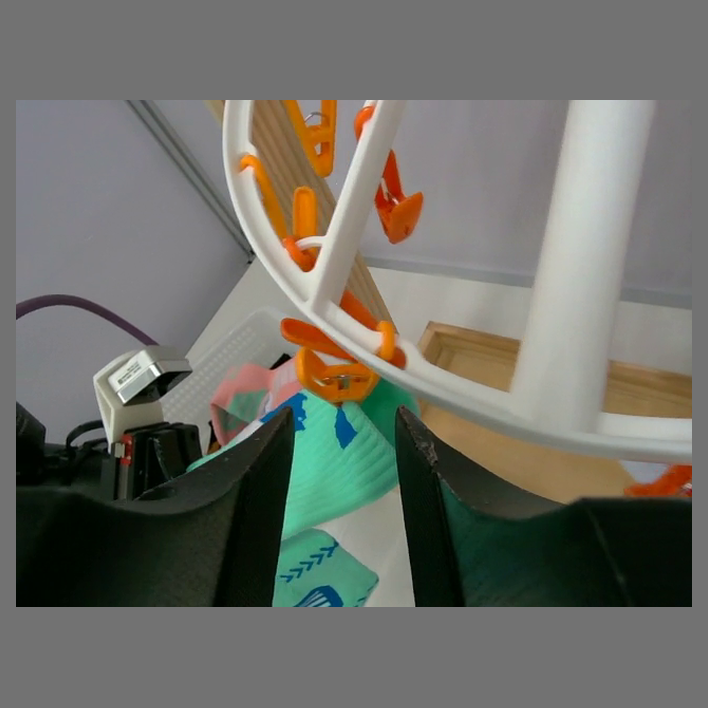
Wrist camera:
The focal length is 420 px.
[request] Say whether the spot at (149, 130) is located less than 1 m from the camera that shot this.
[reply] Yes.
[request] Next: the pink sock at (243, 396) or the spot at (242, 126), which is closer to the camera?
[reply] The spot at (242, 126).
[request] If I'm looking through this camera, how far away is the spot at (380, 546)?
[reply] 0.512 m.
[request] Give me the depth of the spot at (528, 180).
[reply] 0.517 m.
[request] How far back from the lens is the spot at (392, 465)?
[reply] 0.177 m.
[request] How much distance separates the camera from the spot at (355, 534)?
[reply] 0.530 m.
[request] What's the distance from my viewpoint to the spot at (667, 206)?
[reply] 0.461 m.
